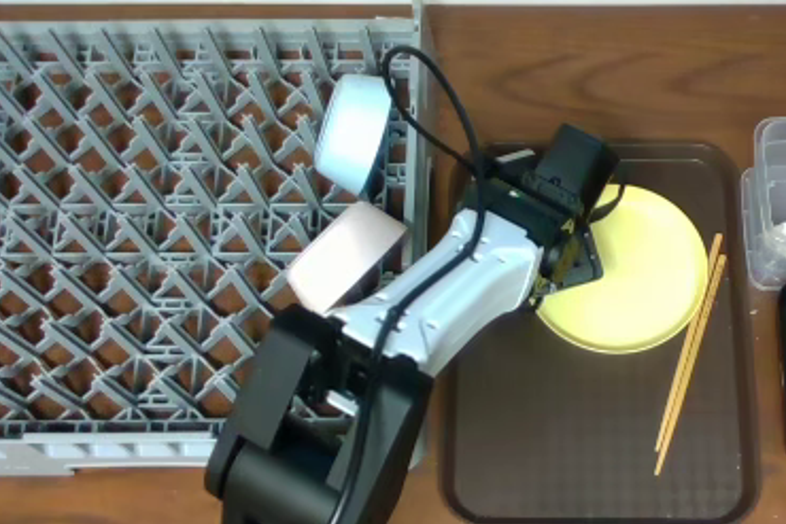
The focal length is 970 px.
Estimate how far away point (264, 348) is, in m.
0.51
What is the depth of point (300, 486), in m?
0.52
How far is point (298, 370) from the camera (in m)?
0.51
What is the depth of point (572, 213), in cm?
72.5
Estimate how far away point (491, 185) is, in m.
0.69
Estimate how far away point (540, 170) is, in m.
0.73
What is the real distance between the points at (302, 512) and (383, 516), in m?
0.06
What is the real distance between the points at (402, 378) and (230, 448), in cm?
10.3
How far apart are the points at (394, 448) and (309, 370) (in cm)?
7.9
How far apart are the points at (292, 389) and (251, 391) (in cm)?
2.4
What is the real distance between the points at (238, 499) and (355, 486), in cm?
7.1
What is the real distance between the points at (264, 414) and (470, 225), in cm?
19.9
